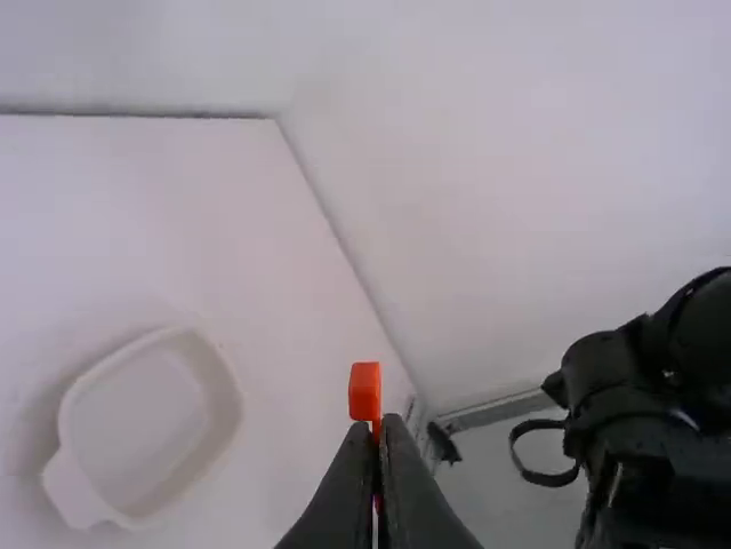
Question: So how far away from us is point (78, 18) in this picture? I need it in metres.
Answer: Looks like 0.388 m.

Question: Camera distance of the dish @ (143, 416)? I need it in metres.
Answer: The camera is 0.433 m from the dish @ (143, 416).

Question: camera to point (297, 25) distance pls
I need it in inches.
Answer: Maybe 24.6 in.

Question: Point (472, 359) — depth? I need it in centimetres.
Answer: I'd say 100.0 cm.

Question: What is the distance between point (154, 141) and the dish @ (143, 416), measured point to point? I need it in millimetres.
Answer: It's about 369 mm.

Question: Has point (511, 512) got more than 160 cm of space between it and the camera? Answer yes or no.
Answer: no

